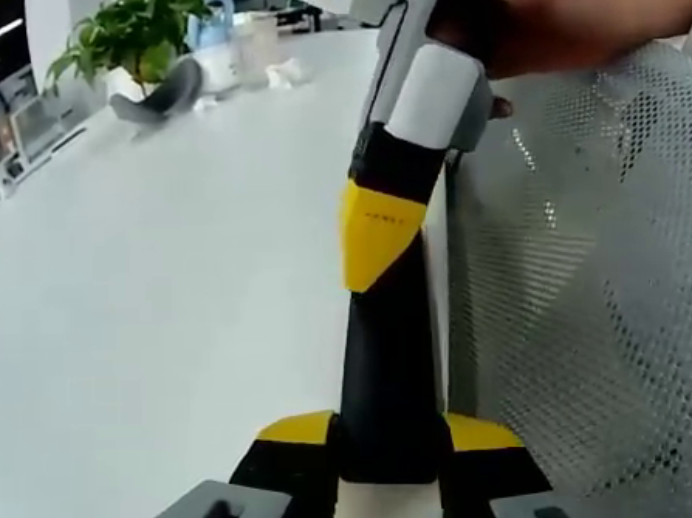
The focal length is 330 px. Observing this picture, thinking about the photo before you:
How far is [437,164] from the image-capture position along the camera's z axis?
0.101 m

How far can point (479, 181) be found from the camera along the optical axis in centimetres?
21.5

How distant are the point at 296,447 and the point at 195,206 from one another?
228 mm

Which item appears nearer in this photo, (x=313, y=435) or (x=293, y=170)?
(x=313, y=435)

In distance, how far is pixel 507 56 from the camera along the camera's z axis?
4.23 inches

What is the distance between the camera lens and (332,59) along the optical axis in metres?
0.635

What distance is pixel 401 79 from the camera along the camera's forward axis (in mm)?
85

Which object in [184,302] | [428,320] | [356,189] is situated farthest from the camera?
[184,302]

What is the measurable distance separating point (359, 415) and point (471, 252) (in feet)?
0.441

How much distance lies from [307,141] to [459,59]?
257 mm

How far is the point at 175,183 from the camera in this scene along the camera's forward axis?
0.957 feet

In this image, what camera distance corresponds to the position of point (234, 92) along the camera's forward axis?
51.3 centimetres

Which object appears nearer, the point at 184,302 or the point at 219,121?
the point at 184,302

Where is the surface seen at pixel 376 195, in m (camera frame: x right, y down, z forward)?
(0.010, -0.021, 0.108)

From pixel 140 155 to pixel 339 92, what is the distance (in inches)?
11.86

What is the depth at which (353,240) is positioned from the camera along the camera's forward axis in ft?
0.391

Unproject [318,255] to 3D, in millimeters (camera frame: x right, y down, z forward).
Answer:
(-17, -2, 198)

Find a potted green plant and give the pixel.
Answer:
[137, 23]

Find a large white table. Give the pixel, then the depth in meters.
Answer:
(144, 271), 0.206 meters
